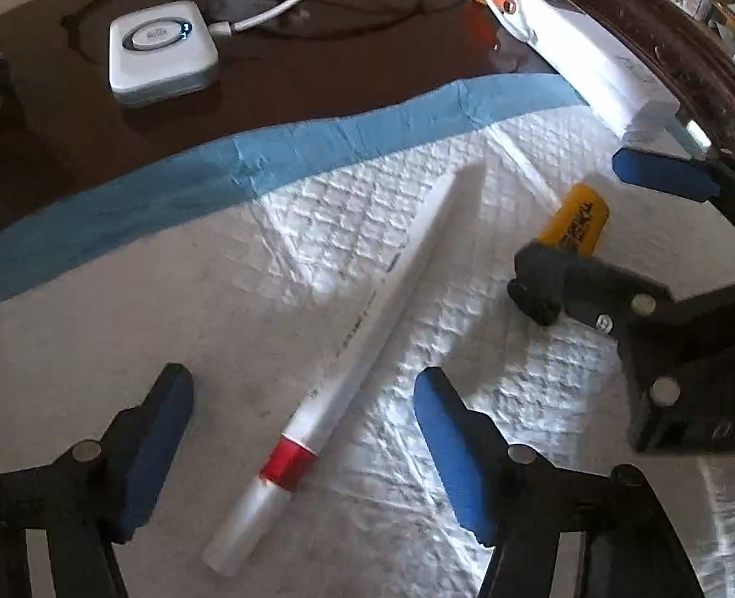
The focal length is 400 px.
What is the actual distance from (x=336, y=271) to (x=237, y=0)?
0.767ft

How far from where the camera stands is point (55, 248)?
0.121m

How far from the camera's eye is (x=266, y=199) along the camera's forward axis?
148mm

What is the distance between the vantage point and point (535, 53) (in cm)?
25.2

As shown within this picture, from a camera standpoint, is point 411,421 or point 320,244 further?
point 320,244

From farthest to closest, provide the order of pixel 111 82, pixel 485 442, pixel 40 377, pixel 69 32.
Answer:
pixel 69 32 > pixel 111 82 > pixel 40 377 > pixel 485 442

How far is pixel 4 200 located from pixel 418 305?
0.188 meters

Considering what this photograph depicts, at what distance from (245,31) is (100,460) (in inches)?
9.55

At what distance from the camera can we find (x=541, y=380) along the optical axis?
0.449ft

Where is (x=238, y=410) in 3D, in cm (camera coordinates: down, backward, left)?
(3.4, -11.5, 3.8)

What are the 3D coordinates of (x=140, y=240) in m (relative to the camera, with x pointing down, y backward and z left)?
(-0.021, -0.131, 0.083)

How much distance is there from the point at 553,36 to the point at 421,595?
0.330 meters

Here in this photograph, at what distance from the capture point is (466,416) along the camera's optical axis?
8.8 cm

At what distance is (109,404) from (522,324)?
146 mm

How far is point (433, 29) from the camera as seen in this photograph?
0.238 m

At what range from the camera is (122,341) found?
0.115 m

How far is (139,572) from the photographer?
8.6 cm

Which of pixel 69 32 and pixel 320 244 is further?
pixel 69 32

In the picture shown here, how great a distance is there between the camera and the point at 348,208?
15.3 cm

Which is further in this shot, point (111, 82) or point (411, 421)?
point (111, 82)

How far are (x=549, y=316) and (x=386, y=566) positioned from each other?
10.2cm

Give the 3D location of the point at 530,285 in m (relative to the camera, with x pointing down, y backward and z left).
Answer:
(-0.004, -0.124, -0.053)

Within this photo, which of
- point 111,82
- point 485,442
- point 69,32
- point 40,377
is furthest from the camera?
point 69,32
